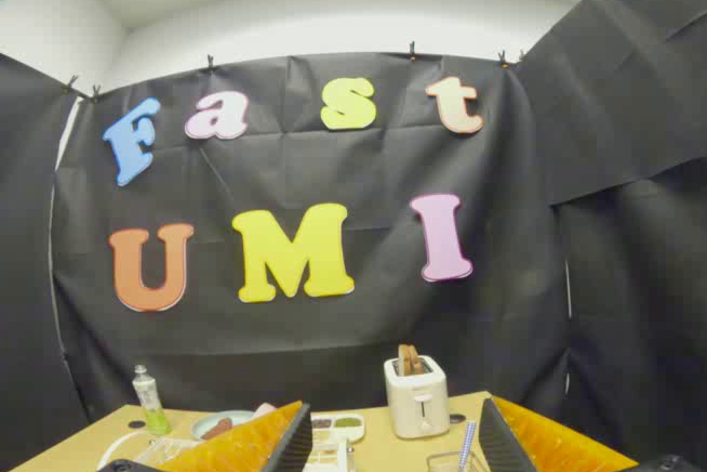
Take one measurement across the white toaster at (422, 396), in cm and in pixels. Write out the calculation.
Real span ≈ 12.2 cm
Edges: (387, 400), (447, 394)
Span in the image = √((447 − 387)² + (400 − 394)²) = 60 px
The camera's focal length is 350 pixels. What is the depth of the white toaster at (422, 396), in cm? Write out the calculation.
Depth = focal length × real span / span in the image = 350 × 12.2 / 60 = 71.2 cm
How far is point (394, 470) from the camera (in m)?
0.53
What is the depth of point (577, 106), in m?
0.86
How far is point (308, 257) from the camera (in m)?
0.99
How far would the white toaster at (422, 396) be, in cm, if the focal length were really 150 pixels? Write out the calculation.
Depth = focal length × real span / span in the image = 150 × 12.2 / 60 = 30.5 cm
